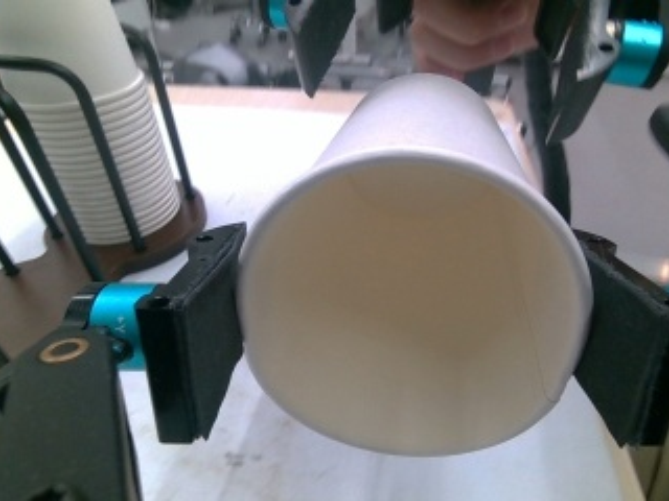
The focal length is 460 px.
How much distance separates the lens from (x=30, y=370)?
0.064 metres

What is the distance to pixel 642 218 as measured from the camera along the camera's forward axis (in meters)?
1.275

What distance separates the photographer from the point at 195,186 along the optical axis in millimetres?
382

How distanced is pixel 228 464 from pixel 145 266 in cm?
15.0

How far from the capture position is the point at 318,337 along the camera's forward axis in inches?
3.78

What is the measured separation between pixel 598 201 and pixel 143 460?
1.484m

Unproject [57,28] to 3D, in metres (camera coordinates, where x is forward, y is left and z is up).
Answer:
(0.233, 0.139, 0.112)

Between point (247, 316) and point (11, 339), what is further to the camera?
point (11, 339)

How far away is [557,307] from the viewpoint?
0.079 metres

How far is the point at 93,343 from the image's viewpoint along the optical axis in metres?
0.070

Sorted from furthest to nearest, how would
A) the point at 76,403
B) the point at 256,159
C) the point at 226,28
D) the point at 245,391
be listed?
the point at 226,28 > the point at 256,159 > the point at 245,391 > the point at 76,403

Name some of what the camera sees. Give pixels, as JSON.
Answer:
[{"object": "cup", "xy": [410, 314]}]

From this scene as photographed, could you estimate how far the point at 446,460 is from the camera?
195 mm

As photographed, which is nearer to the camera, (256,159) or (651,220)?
(256,159)

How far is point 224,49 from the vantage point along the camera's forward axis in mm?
2777

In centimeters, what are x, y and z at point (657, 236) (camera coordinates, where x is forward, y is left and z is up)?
(120.3, -88.9, 3.8)

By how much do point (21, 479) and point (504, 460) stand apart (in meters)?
0.193

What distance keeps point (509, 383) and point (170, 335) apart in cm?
6.3
